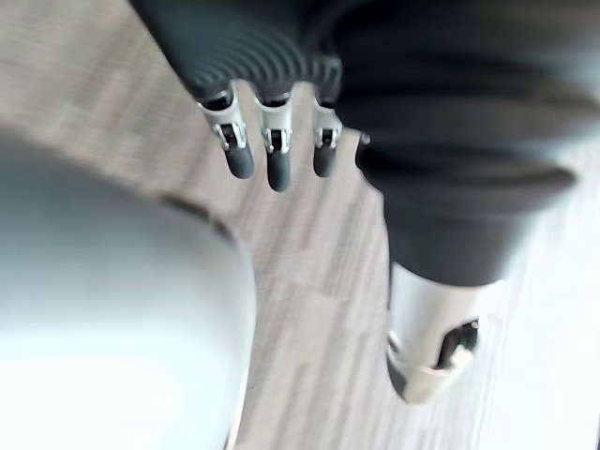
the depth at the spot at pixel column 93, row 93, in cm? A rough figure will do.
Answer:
54cm
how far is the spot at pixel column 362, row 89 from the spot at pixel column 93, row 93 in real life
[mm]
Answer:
691mm
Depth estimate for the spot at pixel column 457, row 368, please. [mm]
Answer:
78mm
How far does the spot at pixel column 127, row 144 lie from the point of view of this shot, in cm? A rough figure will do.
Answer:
56cm
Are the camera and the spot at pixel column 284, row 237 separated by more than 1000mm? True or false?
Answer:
False
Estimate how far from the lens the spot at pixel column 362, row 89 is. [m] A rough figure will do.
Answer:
0.05m
